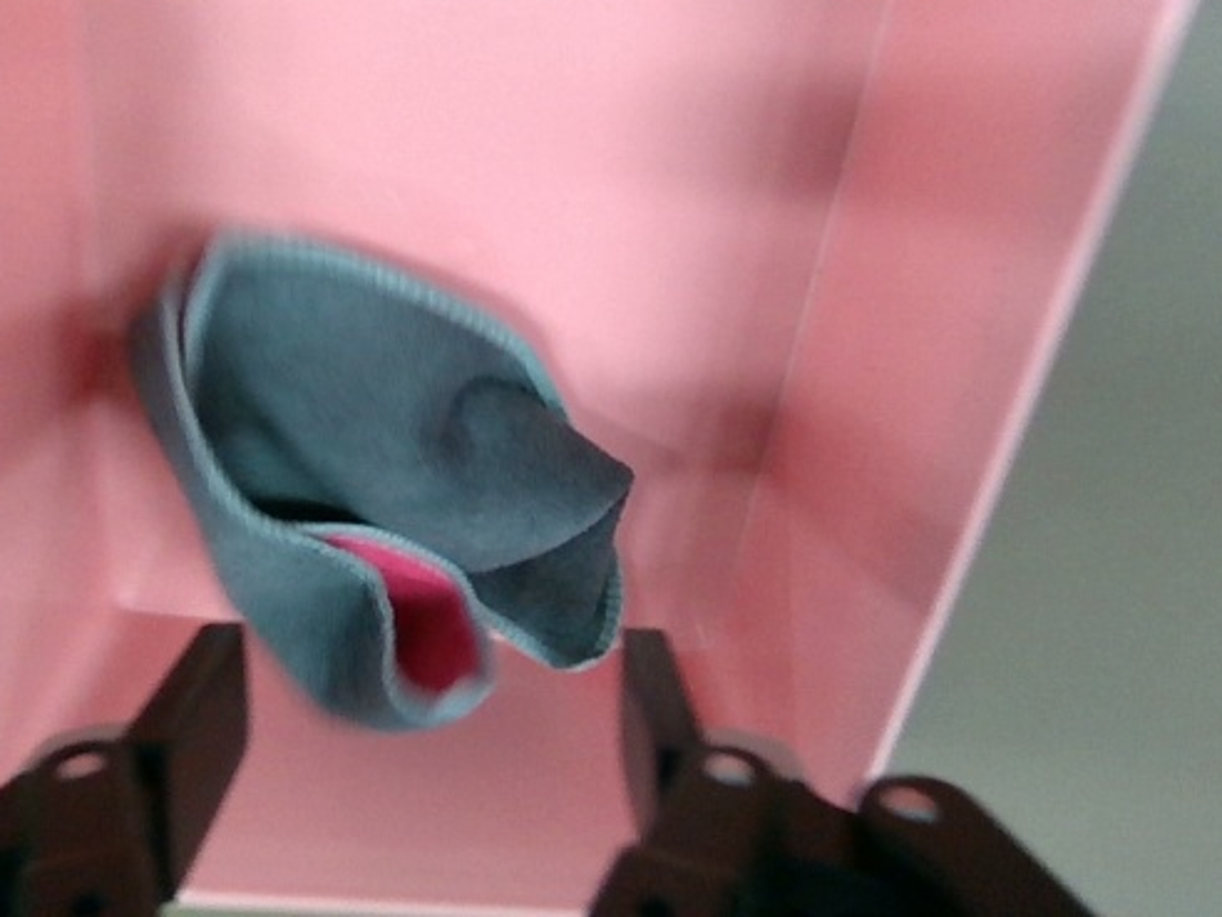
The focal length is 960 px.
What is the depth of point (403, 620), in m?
0.31
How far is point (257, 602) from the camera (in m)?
0.31
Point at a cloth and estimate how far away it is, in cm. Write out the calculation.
Location: (376, 473)
Edges: (229, 594), (531, 350)
Size in pixels = sqrt((531 - 229)^2 + (594 - 350)^2) = 388 px
True size: about 12.5 cm
Distance from the camera = focal length * true size / size in pixels = 960 * 12.5 / 388 = 30.9 cm
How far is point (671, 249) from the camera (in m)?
0.29
